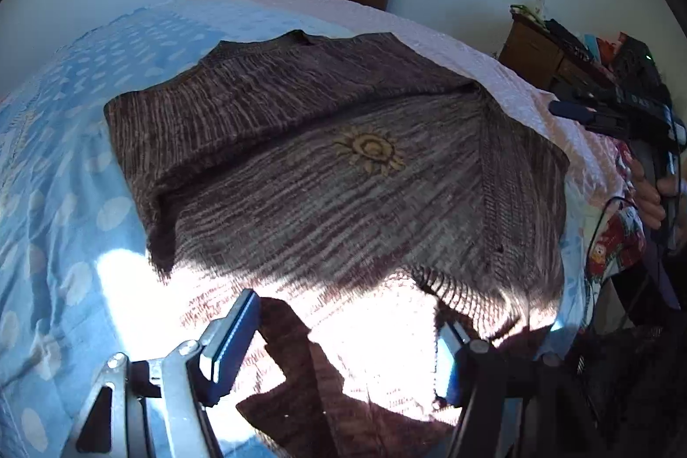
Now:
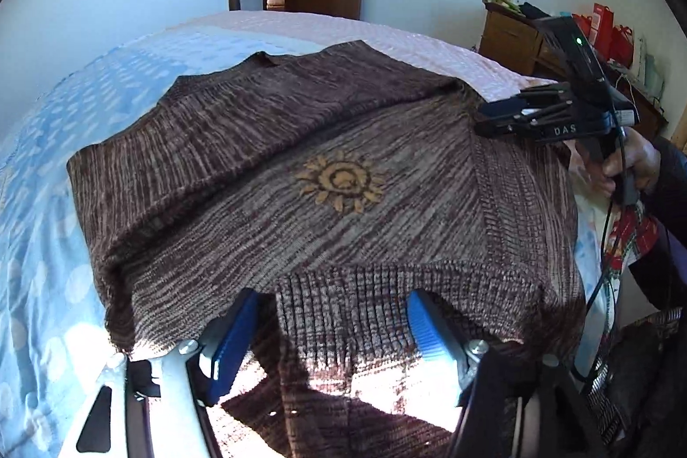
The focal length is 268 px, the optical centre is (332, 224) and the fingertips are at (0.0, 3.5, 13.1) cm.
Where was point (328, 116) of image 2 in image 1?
[361, 95]
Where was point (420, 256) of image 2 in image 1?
[431, 217]
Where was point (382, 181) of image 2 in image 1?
[403, 154]
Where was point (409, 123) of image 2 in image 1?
[428, 112]
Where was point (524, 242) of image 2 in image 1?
[516, 225]
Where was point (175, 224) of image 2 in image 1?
[223, 165]
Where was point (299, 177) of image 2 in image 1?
[336, 141]
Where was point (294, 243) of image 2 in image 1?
[330, 191]
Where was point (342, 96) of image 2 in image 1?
[373, 80]
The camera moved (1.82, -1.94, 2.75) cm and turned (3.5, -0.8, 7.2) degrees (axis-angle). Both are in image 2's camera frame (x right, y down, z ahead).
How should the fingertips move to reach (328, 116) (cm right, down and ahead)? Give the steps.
Match in image 1: (361, 95)
Lens distortion: too large to triangulate
Depth ≈ 19.4 cm
Right of the camera ≈ -0.3 cm
Down from the camera ≈ -8.3 cm
From the fingertips = (right, down, depth) − fingertips = (-0.3, -8.3, 19.4) − (0.0, 3.5, 13.1) = (-0.3, -11.8, 6.3) cm
Between the fingers? no
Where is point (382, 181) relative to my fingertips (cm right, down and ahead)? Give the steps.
Match in image 1: (403, 154)
Lens distortion: too large to triangulate
Depth ≈ 16.5 cm
Right of the camera = (x − centre x) × depth / focal length = (382 − 332) × 16.5 / 268 = 3.1 cm
Down from the camera = (y − centre y) × depth / focal length = (181 − 224) × 16.5 / 268 = -2.6 cm
From the fingertips = (right, down, depth) − fingertips = (3.1, -2.6, 16.5) − (0.0, 3.5, 13.1) = (3.1, -6.1, 3.4) cm
Between the fingers? no
